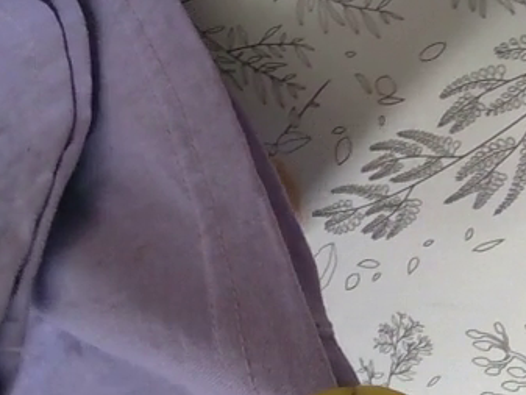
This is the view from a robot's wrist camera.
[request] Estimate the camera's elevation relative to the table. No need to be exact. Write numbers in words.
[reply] seventeen centimetres
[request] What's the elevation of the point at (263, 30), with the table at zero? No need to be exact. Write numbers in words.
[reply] zero centimetres
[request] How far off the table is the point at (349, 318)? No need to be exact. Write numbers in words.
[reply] zero centimetres
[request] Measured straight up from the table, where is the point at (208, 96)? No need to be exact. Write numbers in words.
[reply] two centimetres
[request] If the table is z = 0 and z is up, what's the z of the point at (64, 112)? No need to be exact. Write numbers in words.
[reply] two centimetres
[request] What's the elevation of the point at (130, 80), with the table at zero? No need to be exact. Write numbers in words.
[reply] two centimetres
